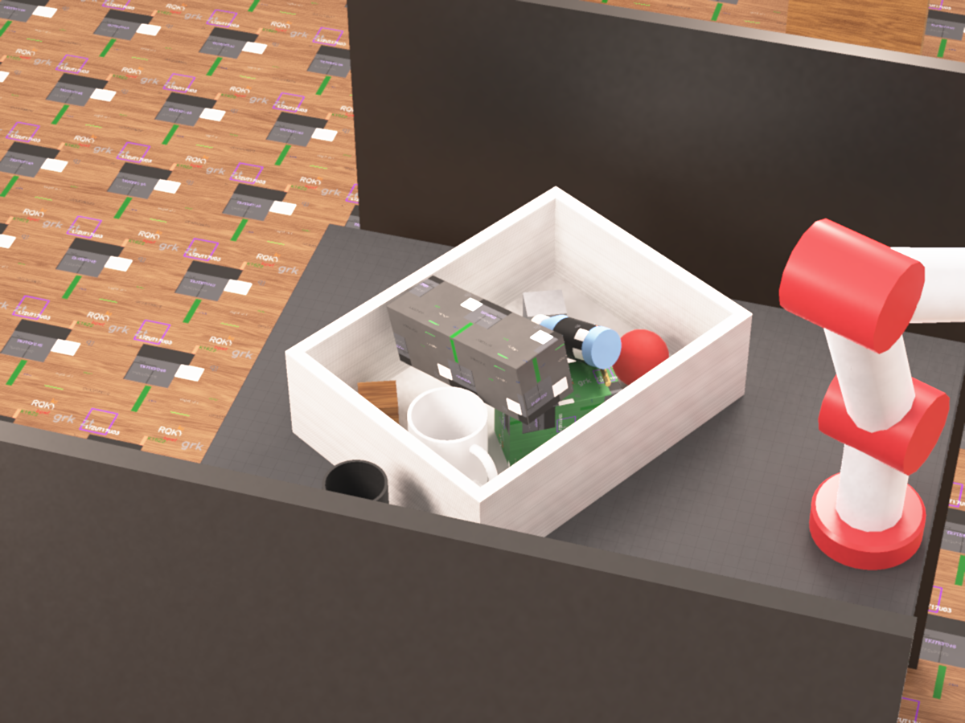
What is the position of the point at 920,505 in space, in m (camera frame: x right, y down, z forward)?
(0.452, 0.149, 2.349)

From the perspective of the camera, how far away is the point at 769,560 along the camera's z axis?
2.343 metres

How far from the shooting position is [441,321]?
239.4 centimetres

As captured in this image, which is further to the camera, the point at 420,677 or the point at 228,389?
the point at 228,389

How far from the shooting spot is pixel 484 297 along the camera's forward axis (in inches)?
101.85

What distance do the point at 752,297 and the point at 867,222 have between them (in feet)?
0.640

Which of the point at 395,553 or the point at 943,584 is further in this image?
the point at 943,584

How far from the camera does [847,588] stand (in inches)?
91.10

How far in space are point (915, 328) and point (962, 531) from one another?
2.273 ft

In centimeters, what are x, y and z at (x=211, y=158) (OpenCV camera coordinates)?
(-47.7, -35.8, 401.6)

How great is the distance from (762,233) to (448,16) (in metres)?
0.457

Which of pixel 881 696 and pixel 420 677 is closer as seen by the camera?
pixel 881 696

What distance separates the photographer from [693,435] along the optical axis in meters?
2.475

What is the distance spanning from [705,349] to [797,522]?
206 mm

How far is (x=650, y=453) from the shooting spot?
243.9 cm

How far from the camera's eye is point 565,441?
230.1 cm

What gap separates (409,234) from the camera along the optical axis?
289.5 centimetres
